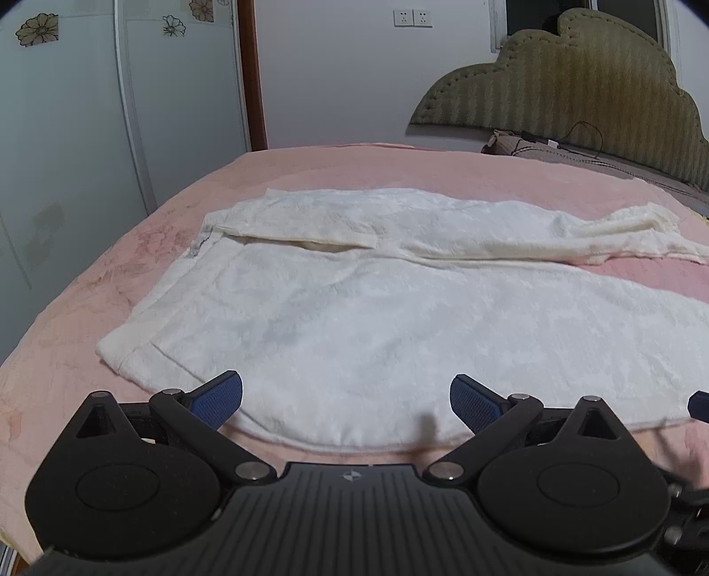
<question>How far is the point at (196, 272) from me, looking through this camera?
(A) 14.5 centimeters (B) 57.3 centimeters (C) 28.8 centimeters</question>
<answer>C</answer>
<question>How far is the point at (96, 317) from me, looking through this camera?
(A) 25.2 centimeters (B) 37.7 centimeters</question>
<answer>A</answer>
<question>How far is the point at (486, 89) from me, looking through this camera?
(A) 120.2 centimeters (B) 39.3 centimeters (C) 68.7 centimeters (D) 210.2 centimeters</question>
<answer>A</answer>
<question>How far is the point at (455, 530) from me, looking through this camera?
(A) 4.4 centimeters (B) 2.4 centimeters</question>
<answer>A</answer>
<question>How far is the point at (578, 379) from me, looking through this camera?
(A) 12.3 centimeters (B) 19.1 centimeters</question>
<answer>B</answer>
